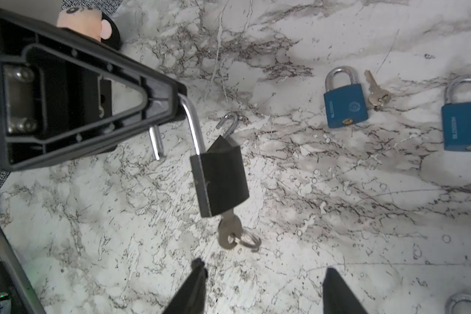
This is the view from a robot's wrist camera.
With the gripper camera fixed, should the smaller blue padlock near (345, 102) be shifted right or left to centre it horizontally? left
To line up with the key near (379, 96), does the gripper go right or left? right
Should the gripper move down or up in the image to stay away from the key? down
